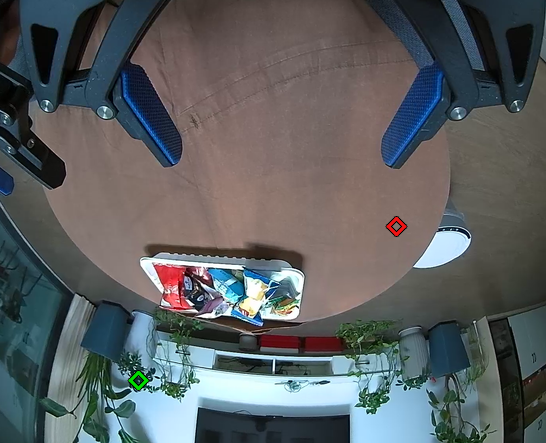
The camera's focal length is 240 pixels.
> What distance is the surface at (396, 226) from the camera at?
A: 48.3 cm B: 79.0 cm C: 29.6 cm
C
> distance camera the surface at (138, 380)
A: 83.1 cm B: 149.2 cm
B
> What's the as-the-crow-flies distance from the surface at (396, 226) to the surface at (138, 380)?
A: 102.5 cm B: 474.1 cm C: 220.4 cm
C
